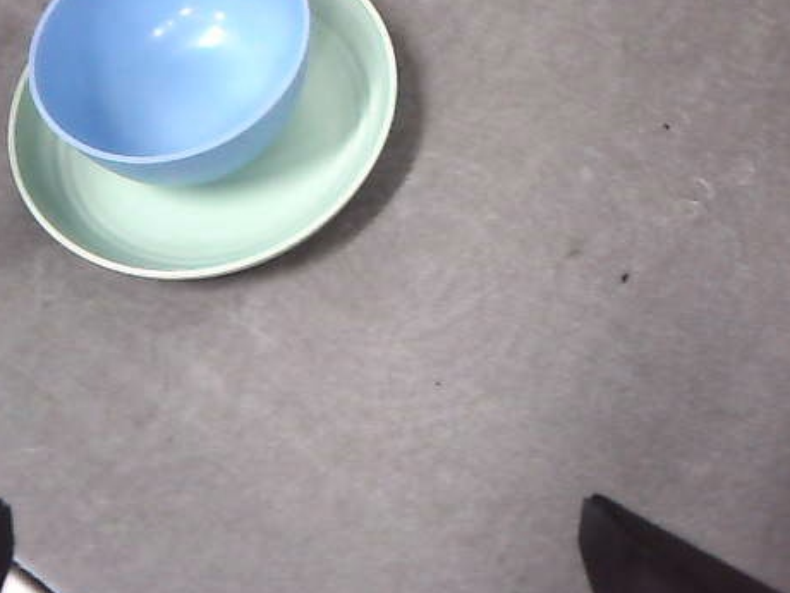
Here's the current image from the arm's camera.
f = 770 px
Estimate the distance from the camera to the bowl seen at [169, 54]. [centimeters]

approx. 41 cm

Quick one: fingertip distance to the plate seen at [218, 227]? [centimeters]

approx. 28 cm

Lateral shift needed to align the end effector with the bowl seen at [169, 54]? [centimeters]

left by 7 cm

